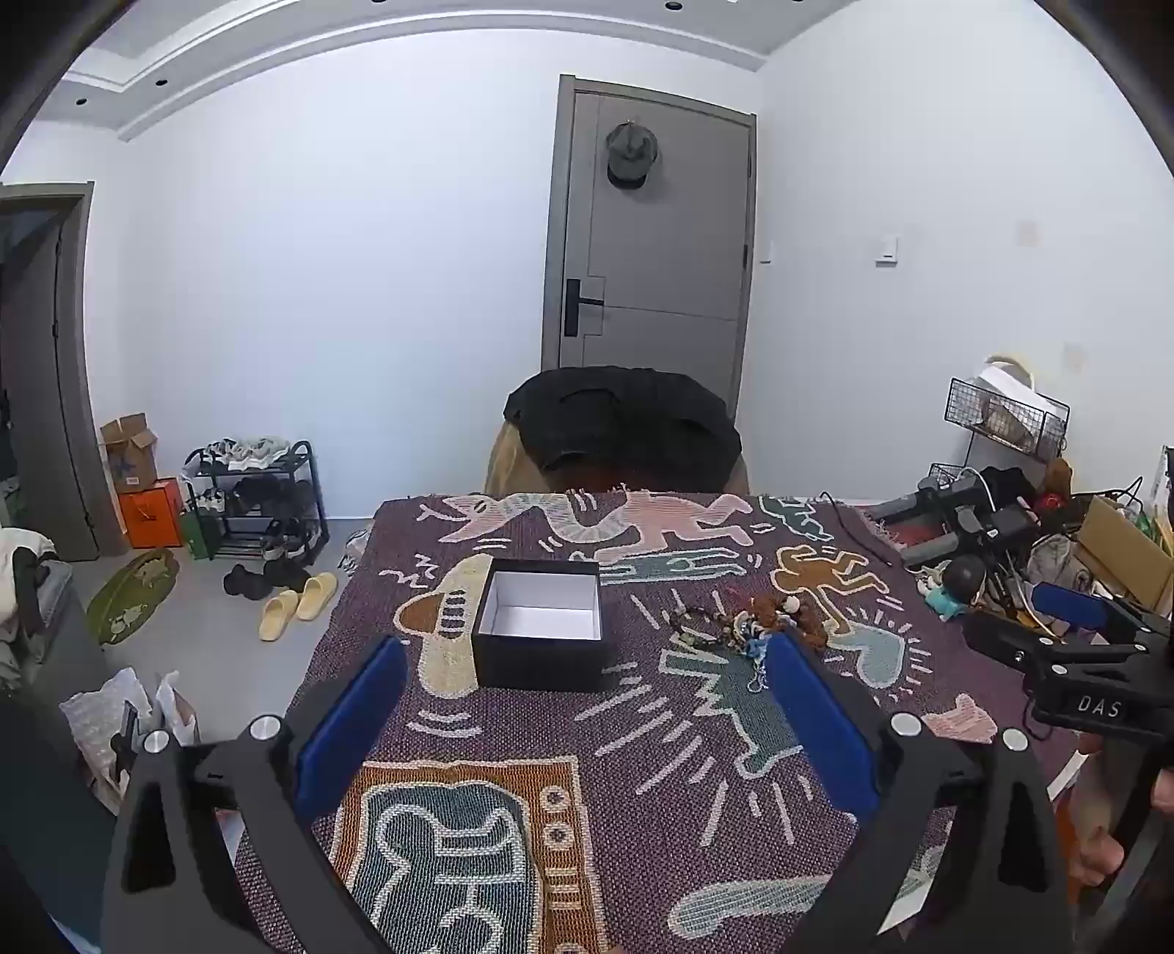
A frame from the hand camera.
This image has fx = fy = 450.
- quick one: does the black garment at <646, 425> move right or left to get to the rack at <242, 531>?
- Left
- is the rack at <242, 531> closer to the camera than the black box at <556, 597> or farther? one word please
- Farther
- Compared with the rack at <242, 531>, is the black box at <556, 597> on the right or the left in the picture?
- Right
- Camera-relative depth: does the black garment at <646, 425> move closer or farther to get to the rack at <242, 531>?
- Farther
